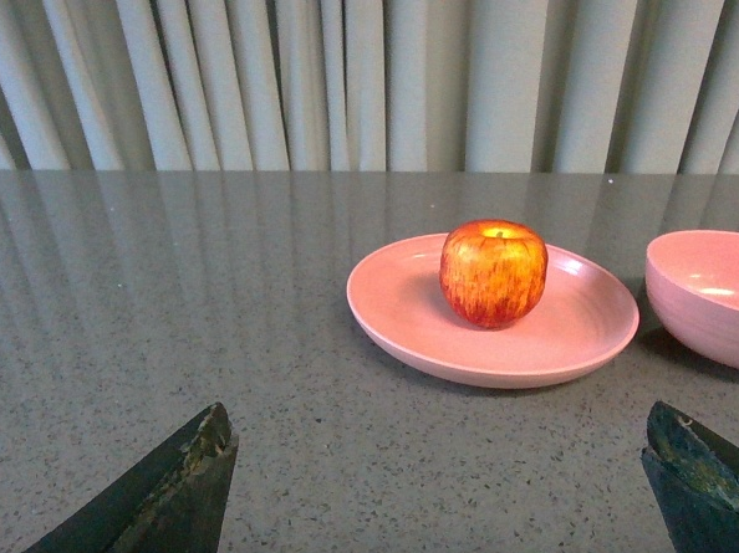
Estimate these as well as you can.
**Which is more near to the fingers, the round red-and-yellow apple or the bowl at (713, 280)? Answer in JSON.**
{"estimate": "round red-and-yellow apple"}

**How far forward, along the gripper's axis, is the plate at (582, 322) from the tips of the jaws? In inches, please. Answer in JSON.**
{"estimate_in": 8.0}

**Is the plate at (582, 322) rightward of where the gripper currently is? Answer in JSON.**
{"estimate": true}

